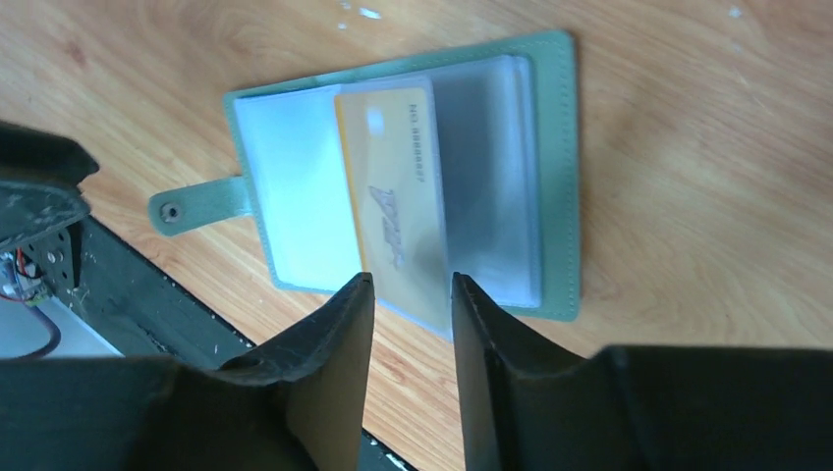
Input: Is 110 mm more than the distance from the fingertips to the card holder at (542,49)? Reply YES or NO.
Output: YES
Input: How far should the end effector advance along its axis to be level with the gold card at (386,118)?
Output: approx. 40 mm
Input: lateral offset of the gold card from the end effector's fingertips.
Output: left by 8 mm
